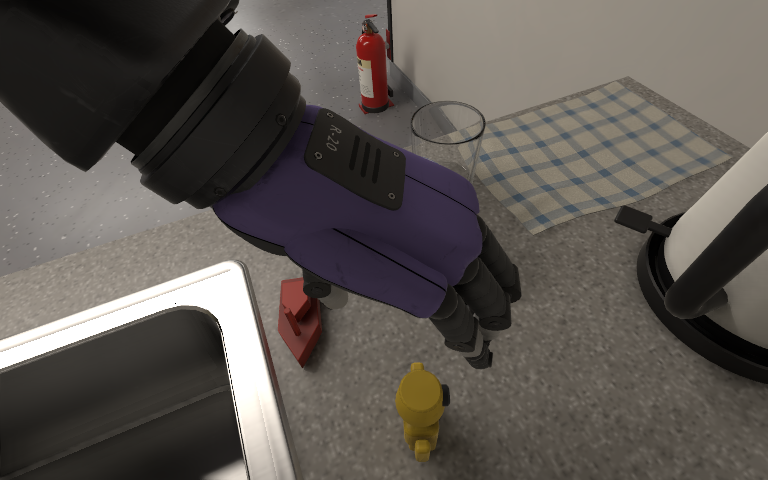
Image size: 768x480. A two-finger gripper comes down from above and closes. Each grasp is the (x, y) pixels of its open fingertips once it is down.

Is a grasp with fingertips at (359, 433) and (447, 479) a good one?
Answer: No

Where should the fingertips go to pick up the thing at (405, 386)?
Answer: [[383, 398], [455, 436]]

